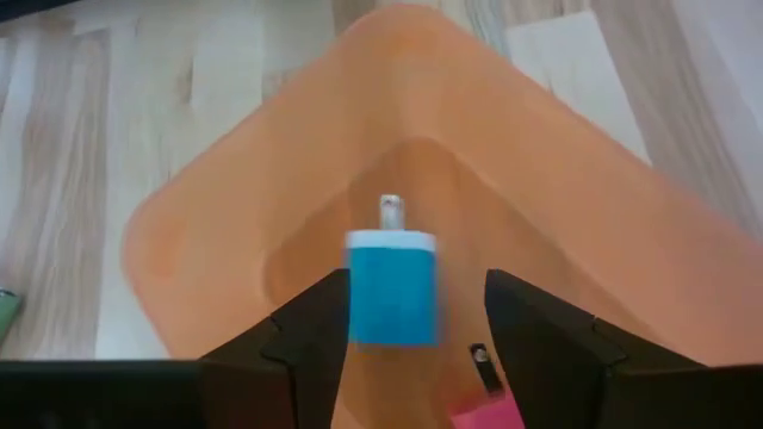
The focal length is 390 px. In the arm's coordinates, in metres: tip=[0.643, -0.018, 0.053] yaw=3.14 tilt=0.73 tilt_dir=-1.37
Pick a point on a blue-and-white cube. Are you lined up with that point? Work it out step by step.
Blue-and-white cube: pixel (391, 286)
Where the gripper would land, going straight down: (427, 297)
Error right in the image ≈ -0.013 m
Error up in the image ≈ 0.004 m
Image right, in the arm's axes = (cos(yaw), sin(yaw)) = (cos(3.14), sin(3.14)) = (-1.000, 0.002)
Image up, in the arm's axes = (-sin(yaw), cos(yaw)) = (-0.002, -1.000)
Move = error right * image right + error up * image up = -0.013 * (-1.000, 0.002) + 0.004 * (-0.002, -1.000) = (0.013, -0.004) m
Goal = tip + move = (0.643, -0.018) + (0.013, -0.004) = (0.656, -0.022) m
Distance to move = sqrt(0.013^2 + (-0.004)^2) = 0.014 m
Lined up (within 0.02 m)? 0.014 < 0.02, so yes
